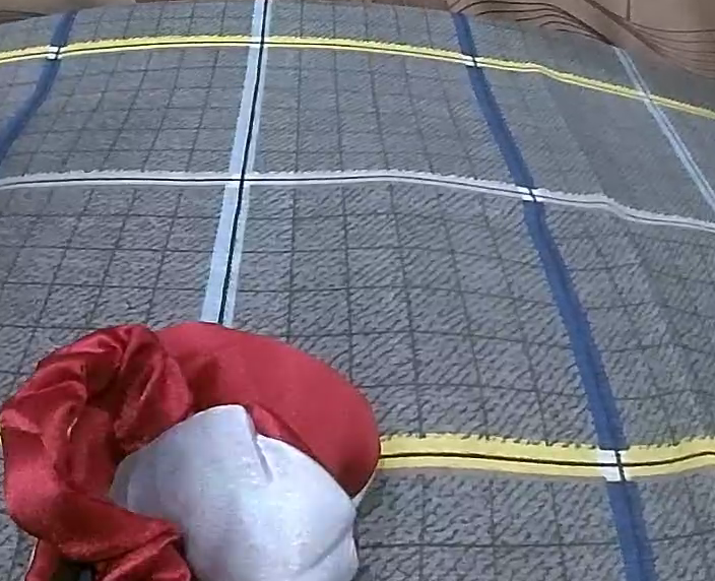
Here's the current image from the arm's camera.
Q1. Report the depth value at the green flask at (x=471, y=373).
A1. I can't see the green flask here.

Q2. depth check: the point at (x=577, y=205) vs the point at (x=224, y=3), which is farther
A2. The point at (x=224, y=3).

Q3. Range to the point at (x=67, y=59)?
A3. 0.28 m.

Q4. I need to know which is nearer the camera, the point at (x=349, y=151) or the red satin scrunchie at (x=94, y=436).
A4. The red satin scrunchie at (x=94, y=436).

